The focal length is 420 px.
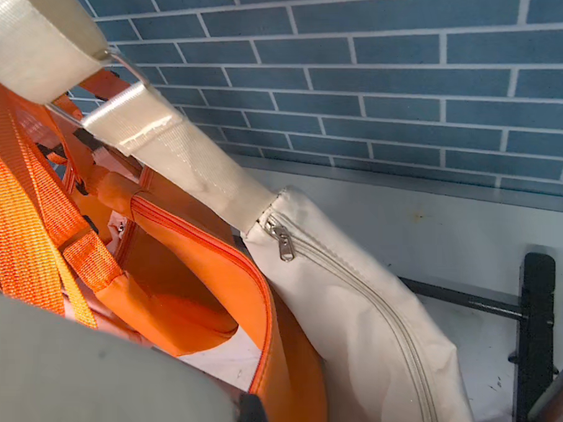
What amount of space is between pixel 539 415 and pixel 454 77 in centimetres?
29.6

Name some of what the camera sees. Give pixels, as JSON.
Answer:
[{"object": "cream bag", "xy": [365, 303]}]

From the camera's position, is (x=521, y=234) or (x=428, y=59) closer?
(x=428, y=59)

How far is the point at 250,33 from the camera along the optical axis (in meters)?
0.50

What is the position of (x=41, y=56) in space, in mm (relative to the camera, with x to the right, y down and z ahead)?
(-66, -39, 104)

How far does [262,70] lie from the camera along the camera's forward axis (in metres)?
0.55

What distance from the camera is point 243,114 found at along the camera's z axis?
2.098 ft

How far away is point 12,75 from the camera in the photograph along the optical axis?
10.5cm

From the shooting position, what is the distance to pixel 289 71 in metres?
0.53

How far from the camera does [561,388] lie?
319 mm

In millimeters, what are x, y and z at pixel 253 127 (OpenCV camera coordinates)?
(-46, -125, 654)

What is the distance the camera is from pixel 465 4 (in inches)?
15.51

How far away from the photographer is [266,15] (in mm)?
471

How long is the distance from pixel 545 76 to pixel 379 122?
0.581 ft

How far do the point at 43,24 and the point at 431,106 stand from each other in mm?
474

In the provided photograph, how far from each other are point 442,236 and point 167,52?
43.5cm

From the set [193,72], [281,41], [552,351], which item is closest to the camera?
[552,351]

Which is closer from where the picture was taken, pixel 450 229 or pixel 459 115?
pixel 459 115
